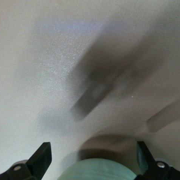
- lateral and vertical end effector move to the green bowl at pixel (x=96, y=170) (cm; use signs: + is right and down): [0.1, 3.9]
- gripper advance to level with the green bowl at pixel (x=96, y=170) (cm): 0.7
